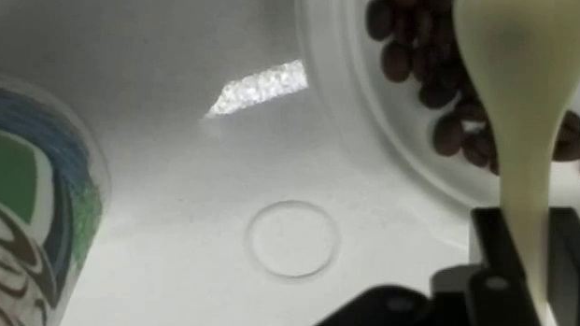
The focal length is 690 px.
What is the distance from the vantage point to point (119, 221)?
215 millimetres

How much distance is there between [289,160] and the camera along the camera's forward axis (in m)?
0.200

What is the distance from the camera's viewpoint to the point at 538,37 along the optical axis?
164mm

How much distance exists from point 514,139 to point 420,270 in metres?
0.064

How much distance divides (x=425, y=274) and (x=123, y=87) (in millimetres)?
104

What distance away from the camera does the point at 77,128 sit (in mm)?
200

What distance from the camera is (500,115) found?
0.167m

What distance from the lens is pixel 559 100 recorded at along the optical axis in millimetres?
163

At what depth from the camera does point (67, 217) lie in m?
0.177

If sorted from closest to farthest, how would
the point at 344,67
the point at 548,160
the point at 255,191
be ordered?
the point at 548,160
the point at 344,67
the point at 255,191

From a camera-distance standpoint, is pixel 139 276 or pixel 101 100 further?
pixel 139 276

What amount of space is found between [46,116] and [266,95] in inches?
2.23

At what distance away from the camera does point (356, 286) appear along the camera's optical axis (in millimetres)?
219

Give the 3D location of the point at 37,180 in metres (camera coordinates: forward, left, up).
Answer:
(0.170, 0.057, -0.004)

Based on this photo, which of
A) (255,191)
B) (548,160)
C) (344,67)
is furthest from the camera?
(255,191)

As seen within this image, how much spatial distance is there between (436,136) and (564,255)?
0.060 m

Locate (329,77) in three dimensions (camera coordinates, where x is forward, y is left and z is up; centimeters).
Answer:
(18.4, -1.1, 2.3)

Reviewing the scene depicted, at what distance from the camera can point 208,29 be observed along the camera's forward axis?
0.184 meters

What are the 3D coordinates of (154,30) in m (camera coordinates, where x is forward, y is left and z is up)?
(0.186, 0.034, 0.034)

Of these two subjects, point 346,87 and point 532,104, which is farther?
point 346,87

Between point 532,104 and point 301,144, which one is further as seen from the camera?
point 301,144

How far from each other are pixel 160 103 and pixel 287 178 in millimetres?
41
